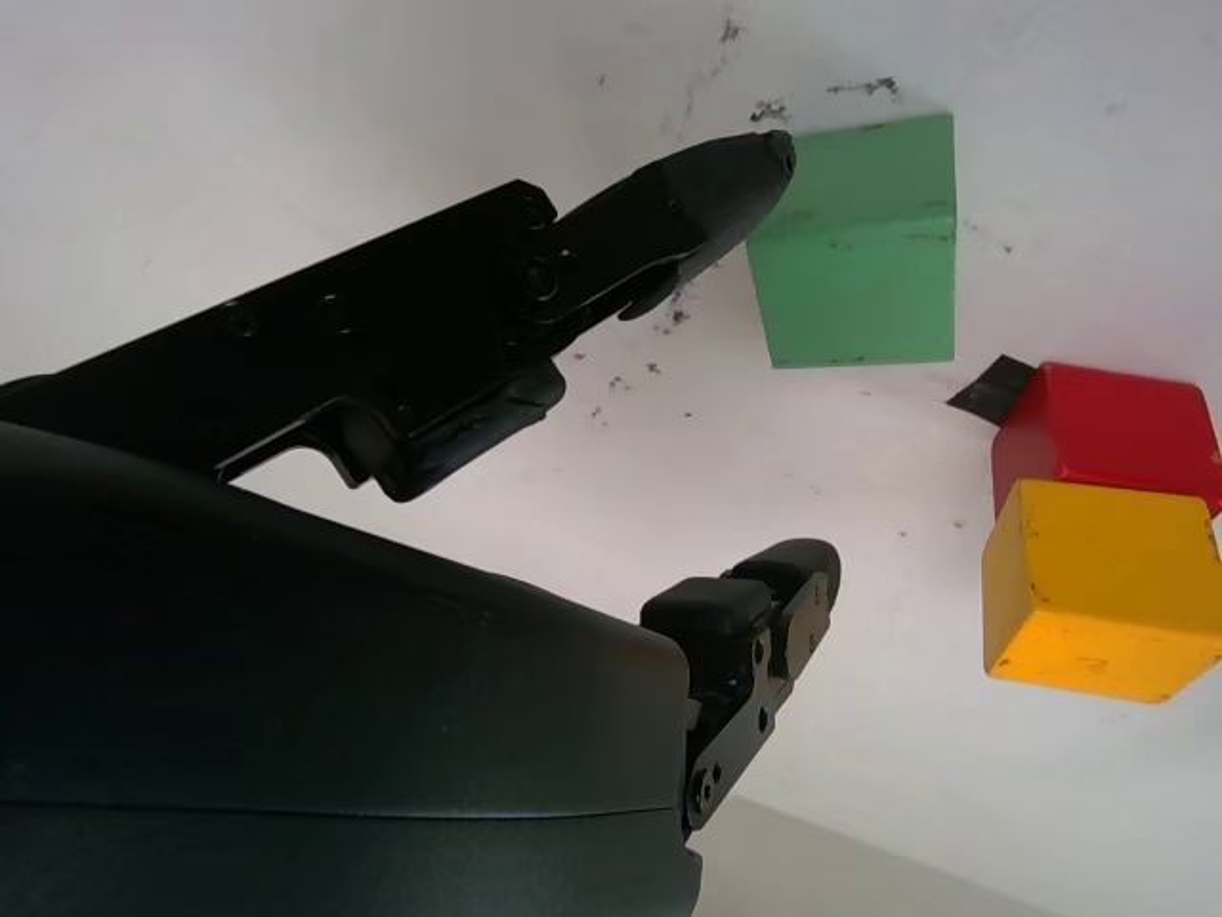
If a scanner swept across the photo starting from its right edge, which would it reach first, the yellow block at 1100,574 or the green block at 850,258? The yellow block
If the green block at 850,258 were pushed directly away from the yellow block at 1100,574, would it move to the right or left in the image? Left
